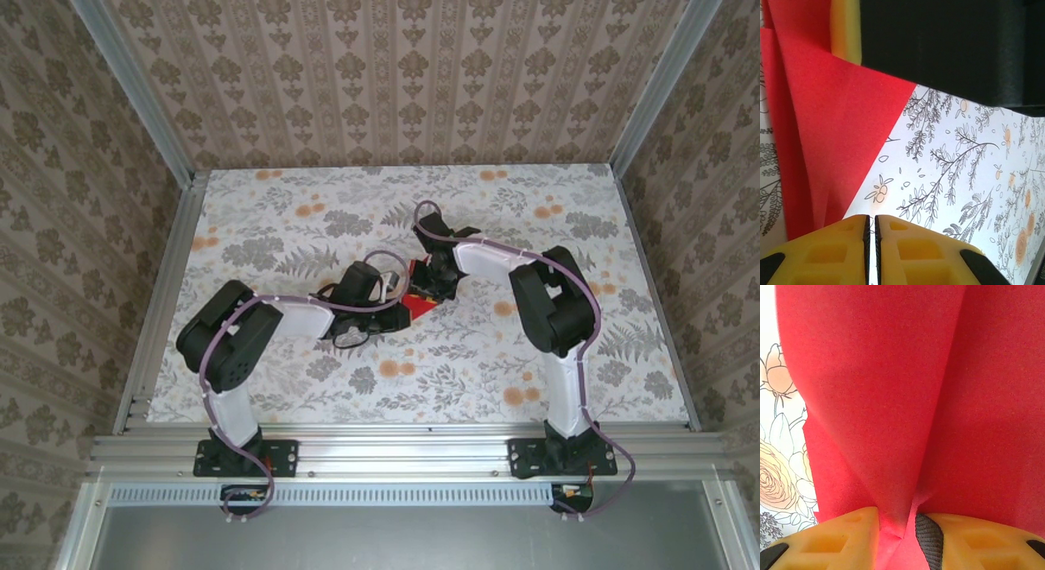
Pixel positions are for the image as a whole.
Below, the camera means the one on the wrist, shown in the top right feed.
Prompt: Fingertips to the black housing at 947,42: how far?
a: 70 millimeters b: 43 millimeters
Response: a

